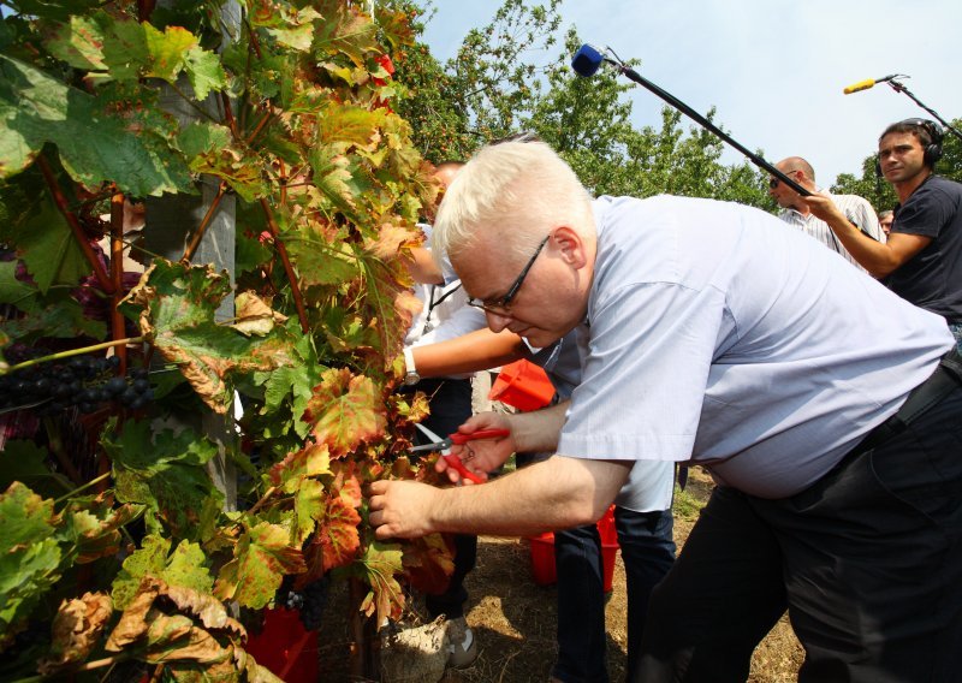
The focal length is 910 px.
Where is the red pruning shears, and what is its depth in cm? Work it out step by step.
Pixel: (459, 443)
Edge pixels: (414, 446), (510, 433)
Span in the image = sqrt((510 - 414)^2 + (446 - 433)^2) = 97 px
Real span: about 17.1 cm
Depth = focal length * real span / span in the image = 910 * 17.1 / 97 = 160.4 cm
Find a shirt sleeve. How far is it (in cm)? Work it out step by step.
Pixel: (645, 374)
Edge pixels: (604, 458), (686, 287)
Span in the image = sqrt((686 - 604)^2 + (458 - 287)^2) = 190 px
Real span: about 25.3 cm
Depth = focal length * real span / span in the image = 910 * 25.3 / 190 = 121.2 cm
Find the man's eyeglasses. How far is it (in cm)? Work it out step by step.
Pixel: (514, 290)
Edge pixels: (487, 310), (550, 233)
Span in the image = sqrt((550 - 487)^2 + (310 - 233)^2) = 99 px
Real span: about 14.7 cm
Depth = focal length * real span / span in the image = 910 * 14.7 / 99 = 135.1 cm
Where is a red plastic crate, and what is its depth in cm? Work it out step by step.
Pixel: (547, 553)
Edge pixels: (532, 564), (617, 542)
Span in the image = sqrt((617 - 532)^2 + (564 - 542)^2) = 88 px
Real span: about 24.9 cm
Depth = focal length * real span / span in the image = 910 * 24.9 / 88 = 257.5 cm
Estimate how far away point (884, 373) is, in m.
1.33
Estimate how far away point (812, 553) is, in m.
1.41
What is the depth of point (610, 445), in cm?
122.1
